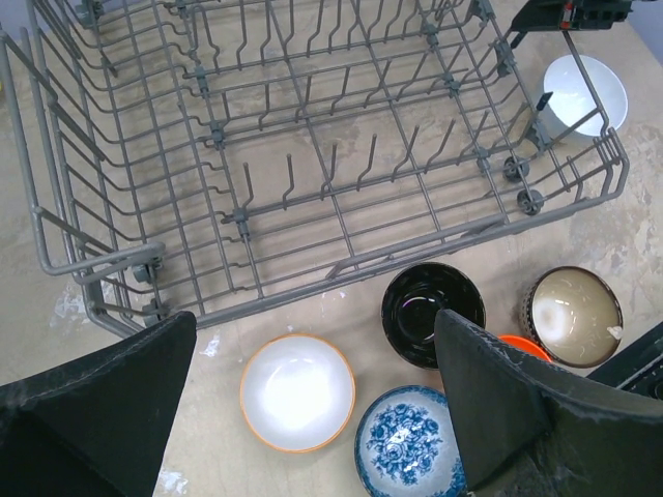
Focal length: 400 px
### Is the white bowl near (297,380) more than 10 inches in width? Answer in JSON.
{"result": false}

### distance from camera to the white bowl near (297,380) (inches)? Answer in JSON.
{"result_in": 17}

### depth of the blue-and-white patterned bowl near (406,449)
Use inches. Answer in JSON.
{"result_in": 17}

